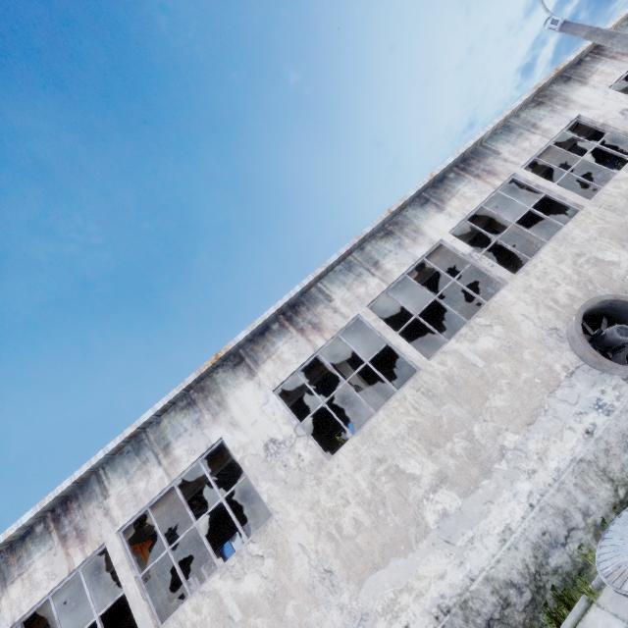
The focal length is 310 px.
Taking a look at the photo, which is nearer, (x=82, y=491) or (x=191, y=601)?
(x=191, y=601)

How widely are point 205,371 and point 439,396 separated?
280 inches

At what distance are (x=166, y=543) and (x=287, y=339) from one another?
6.57 meters

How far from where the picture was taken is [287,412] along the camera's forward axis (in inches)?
371

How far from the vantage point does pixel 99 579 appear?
11.0m

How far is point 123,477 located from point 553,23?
682 inches

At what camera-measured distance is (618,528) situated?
577 centimetres

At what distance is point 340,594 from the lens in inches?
292

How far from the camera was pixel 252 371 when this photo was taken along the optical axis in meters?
10.1

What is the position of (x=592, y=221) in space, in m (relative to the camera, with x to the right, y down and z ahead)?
(9.27, -3.09, 10.47)

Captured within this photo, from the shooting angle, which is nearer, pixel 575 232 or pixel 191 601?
pixel 191 601

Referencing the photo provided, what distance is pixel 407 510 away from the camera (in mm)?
7902

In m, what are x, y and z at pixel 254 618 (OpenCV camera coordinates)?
(-1.42, 7.26, 7.48)

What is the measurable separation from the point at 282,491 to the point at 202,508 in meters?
16.5

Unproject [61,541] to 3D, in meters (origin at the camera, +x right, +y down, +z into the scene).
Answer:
(-7.16, 6.44, 8.90)

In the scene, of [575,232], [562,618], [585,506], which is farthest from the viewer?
[575,232]

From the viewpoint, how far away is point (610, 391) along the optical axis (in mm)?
8297

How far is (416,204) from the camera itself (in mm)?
11938

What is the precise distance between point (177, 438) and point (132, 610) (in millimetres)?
4081

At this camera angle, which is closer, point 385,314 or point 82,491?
point 82,491

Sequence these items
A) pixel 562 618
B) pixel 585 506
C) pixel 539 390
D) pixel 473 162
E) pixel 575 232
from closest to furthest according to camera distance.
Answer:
pixel 562 618
pixel 585 506
pixel 539 390
pixel 575 232
pixel 473 162

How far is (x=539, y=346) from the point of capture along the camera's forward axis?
9055mm

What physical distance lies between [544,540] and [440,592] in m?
2.68
